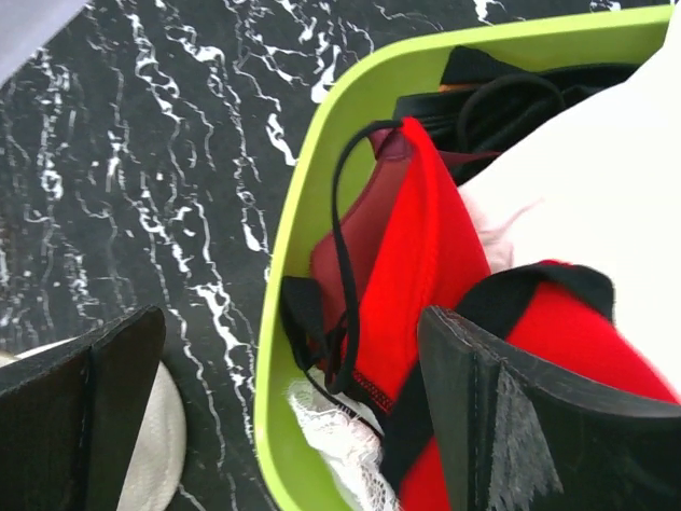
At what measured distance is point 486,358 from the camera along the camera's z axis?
0.097 metres

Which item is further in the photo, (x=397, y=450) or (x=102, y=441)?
(x=397, y=450)

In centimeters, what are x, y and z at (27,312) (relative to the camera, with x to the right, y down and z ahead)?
(-31.7, 5.7, 45.3)

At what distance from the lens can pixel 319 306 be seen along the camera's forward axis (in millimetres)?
250

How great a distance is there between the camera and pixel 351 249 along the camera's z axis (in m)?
0.242

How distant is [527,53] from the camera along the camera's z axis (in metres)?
0.245

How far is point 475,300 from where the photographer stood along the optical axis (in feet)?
0.596

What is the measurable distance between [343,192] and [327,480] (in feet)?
0.553

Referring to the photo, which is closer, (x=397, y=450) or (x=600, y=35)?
(x=397, y=450)

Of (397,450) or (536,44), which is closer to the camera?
(397,450)

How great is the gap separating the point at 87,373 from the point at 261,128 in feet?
1.051

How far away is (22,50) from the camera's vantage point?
0.532 metres

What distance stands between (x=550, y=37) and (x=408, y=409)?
191 millimetres

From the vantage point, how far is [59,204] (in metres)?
0.463

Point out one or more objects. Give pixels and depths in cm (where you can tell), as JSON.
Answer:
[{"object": "white garment", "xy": [666, 160], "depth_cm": 19.3}, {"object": "bra", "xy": [418, 267]}]

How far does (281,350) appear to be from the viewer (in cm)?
26.4

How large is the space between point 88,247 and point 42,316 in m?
0.086

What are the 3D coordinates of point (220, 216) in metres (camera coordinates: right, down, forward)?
(-0.101, -0.033, 0.386)
